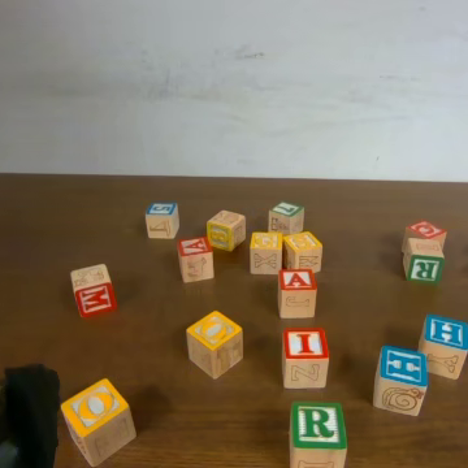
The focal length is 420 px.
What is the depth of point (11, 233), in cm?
48.3
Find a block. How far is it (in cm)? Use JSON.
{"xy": [96, 410], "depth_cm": 24.9}
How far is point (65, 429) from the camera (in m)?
0.27
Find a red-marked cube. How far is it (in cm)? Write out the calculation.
Location: (96, 300)
Endpoints: (88, 268), (99, 312)
Span in pixels = √((99 - 88)² + (312 - 268)²) = 45 px
Physical span ≈ 3.9 cm
Depth = focal length · physical span / span in pixels = 420 · 3.9 / 45 = 36.4 cm
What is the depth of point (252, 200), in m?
0.56
